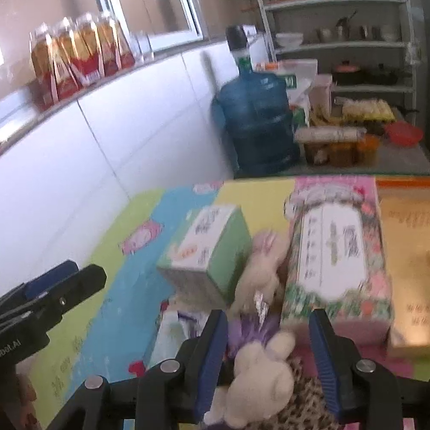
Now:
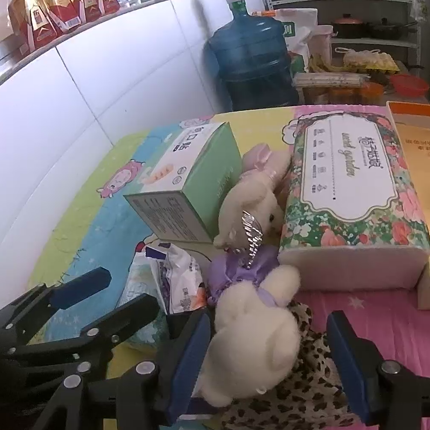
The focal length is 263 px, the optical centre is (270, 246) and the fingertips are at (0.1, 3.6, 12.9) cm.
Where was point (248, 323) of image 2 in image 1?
[257, 371]
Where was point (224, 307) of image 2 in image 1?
[240, 360]
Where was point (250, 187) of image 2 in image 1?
[259, 273]
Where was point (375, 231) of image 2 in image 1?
[348, 308]
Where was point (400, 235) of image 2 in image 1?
[366, 311]
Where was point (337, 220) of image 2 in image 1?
[322, 300]
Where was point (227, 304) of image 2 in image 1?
[242, 357]
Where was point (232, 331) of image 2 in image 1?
[246, 376]
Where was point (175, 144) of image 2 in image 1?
[196, 224]
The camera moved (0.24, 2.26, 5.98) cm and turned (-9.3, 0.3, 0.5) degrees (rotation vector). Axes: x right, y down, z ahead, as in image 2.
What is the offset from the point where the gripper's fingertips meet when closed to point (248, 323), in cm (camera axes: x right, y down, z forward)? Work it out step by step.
Match in image 1: (257, 371)
Lens distortion: too large to triangulate
Estimated depth ≈ 11.8 cm
Right of the camera = (x - centre x) * depth / focal length = (248 - 270) * 11.8 / 263 = -1.0 cm
Down from the camera = (y - centre y) * depth / focal length = (323 - 246) * 11.8 / 263 = 3.5 cm
Offset = (right, down, depth) - fingertips = (-1.0, 3.5, 11.8) - (0.1, 3.6, 12.9) = (-1.1, -0.1, -1.1) cm
Between the fingers? yes
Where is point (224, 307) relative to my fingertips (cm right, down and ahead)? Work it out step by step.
Match in image 1: (240, 360)
Lens distortion: small
Without the rotation = (240, 360) rotated by (9.3, -0.3, -0.5) degrees = (241, 313)
Parallax in x = 241 - 224 = 17 px
Pixels from centre = 241 - 270 = -29 px
Depth = (focal length * move right - pixels from centre * move ahead) / parallax = (263 * 0.24 - (-29) * 5.98) / 17 = (63.12 - (-173.42)) / 17 = 236.54 / 17 = 13.9 cm
Right of the camera = (x - centre x) * depth / focal length = (224 - 270) * 13.9 / 263 = -2.4 cm
Down from the camera = (y - centre y) * depth / focal length = (307 - 246) * 13.9 / 263 = 3.2 cm
Offset = (right, down, depth) - fingertips = (-2.4, 3.2, 13.9) - (0.1, 3.6, 12.9) = (-2.5, -0.4, 1.0) cm
Between the fingers? maybe
